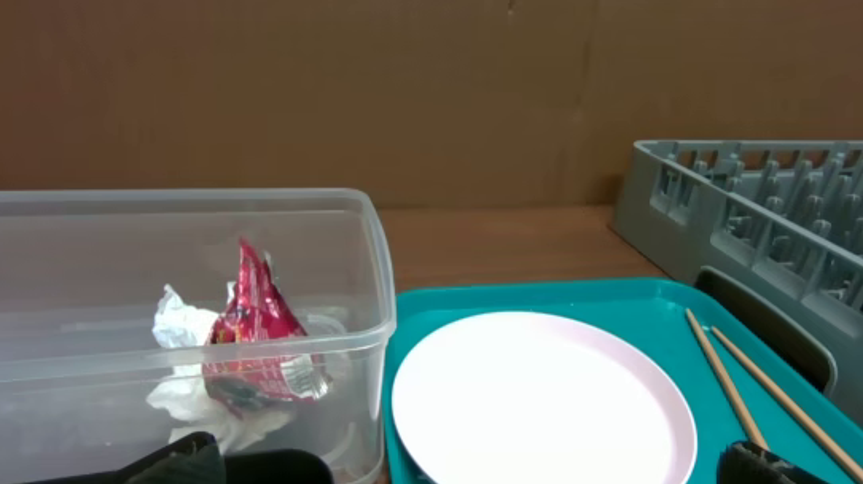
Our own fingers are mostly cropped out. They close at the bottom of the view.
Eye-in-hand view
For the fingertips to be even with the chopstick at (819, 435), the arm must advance 18.9 cm.
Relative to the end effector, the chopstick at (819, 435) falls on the right.
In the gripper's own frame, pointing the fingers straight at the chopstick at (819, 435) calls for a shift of 22.9 cm to the right and 17.0 cm down.
